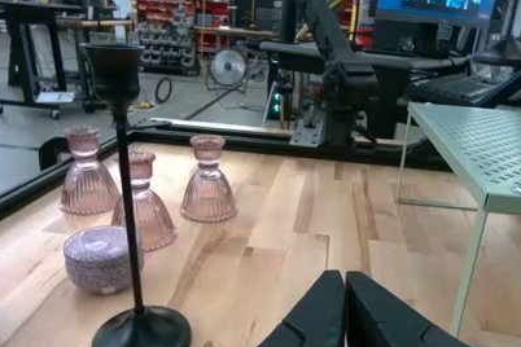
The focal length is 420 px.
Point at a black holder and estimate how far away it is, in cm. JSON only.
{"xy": [143, 338], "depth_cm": 28.8}
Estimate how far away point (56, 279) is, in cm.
36.5
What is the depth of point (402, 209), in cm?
55.5
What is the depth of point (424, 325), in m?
0.074
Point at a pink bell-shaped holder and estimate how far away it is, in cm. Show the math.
Pixel: (209, 206)
Opposite edges: (207, 222), (218, 136)
Size in the image = √((218 − 207)² + (222 − 136)²) = 87 px
Actual size ≈ 10.0 cm
Depth = focal length × actual size / size in the image = 420 × 10.0 / 87 = 48.3 cm
